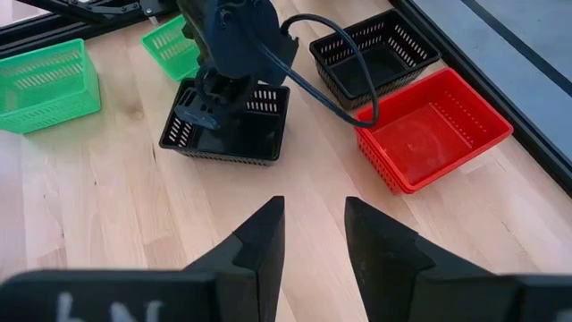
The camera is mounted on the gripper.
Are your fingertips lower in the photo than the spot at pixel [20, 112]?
yes
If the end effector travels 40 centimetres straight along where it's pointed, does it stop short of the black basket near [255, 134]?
no
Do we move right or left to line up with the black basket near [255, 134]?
left
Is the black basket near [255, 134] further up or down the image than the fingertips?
up
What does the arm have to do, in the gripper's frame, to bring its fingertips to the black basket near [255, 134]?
left: 5.4 centimetres, down: 5.9 centimetres and forward: 31.8 centimetres
